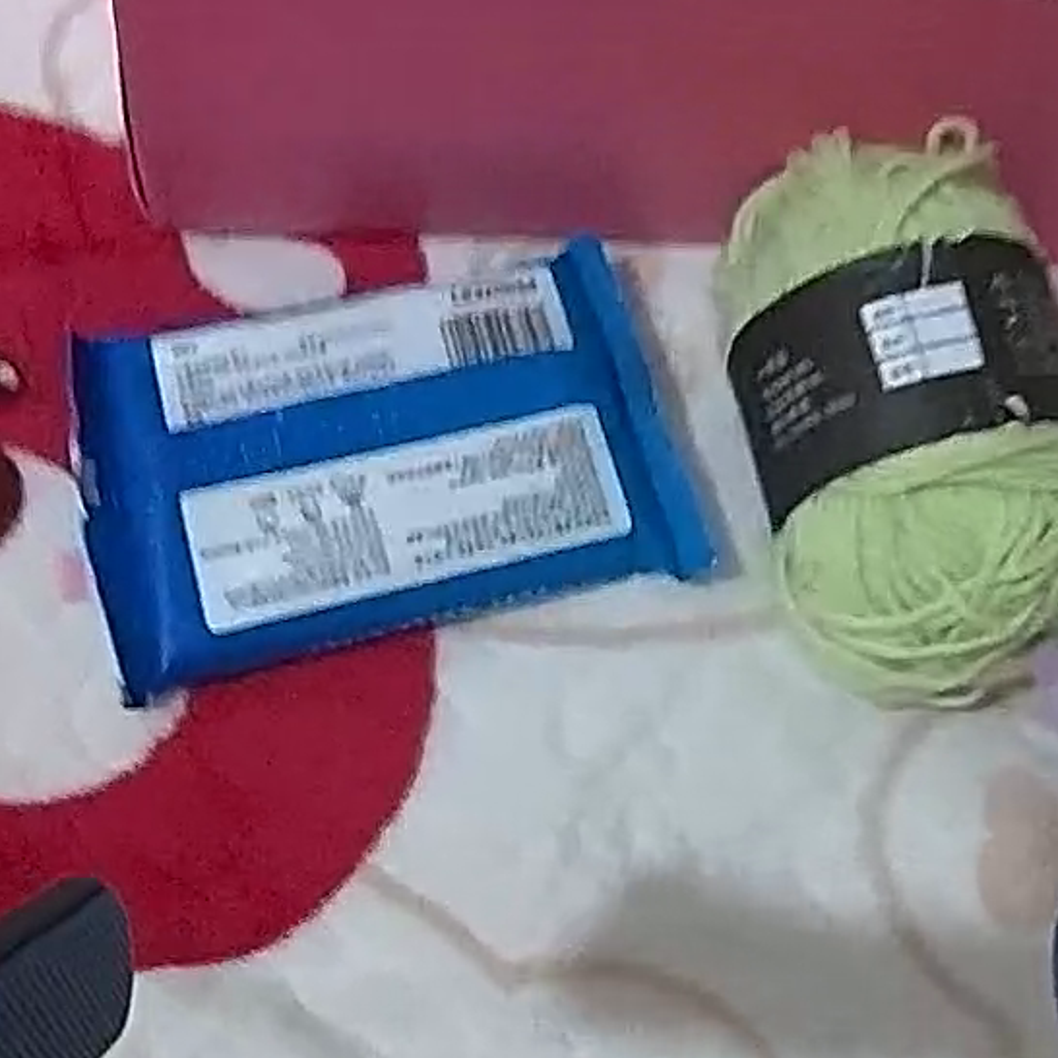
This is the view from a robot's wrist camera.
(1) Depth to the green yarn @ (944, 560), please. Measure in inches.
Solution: 10.6 inches.
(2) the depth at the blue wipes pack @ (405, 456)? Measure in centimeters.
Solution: 30.1 centimeters.
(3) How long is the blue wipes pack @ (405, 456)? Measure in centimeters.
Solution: 12.8 centimeters.
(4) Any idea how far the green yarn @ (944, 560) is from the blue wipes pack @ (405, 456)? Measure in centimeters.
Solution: 11.2 centimeters.
